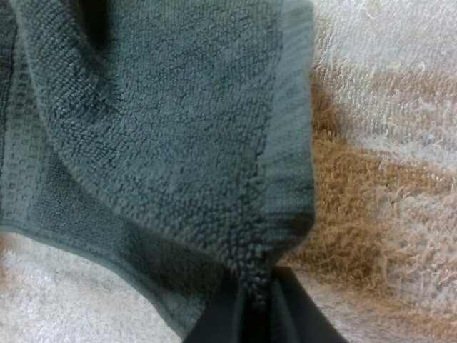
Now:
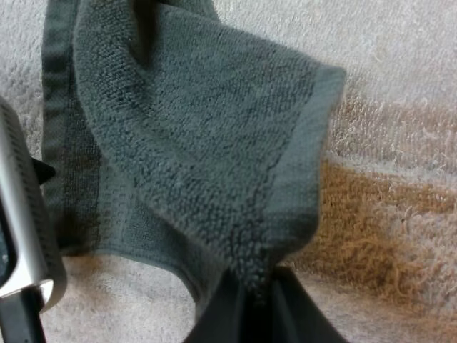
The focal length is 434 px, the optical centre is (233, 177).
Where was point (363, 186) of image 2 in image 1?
[350, 164]
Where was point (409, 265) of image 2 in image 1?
[398, 252]
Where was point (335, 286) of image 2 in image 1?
[316, 276]
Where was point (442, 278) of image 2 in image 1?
[434, 266]
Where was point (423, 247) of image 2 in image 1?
[414, 232]
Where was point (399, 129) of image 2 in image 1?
[392, 98]
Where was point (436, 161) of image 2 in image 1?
[432, 135]
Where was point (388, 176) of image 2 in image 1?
[379, 152]
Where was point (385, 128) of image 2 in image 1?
[376, 97]
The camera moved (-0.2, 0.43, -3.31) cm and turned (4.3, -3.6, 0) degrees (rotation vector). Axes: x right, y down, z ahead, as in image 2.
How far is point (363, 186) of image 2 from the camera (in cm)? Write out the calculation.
Same point in image 1: (350, 164)
Lens distortion: small
Without the rotation = (350, 164) rotated by (-4.3, 3.6, 0) degrees = (380, 197)
Parallax in x = 380 - 363 = 17 px
Pixels from centre = 380 - 233 = 147 px
Depth = (focal length · move right - pixels from centre · move ahead) / parallax = (434 · (-0.2) - 147 · (-3.31)) / 17 = (-86.8 - (-486.57)) / 17 = 399.77 / 17 = 23.5 cm
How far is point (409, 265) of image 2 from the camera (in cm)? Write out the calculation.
Same point in image 1: (398, 252)
Lens distortion: small
Without the rotation = (398, 252) rotated by (-4.3, 3.6, 0) degrees = (433, 289)
Parallax in x = 433 - 409 = 24 px
Pixels from centre = 433 - 233 = 200 px
Depth = (focal length · move right - pixels from centre · move ahead) / parallax = (434 · (-0.2) - 200 · (-3.31)) / 24 = (-86.8 - (-662)) / 24 = 575.2 / 24 = 24.0 cm
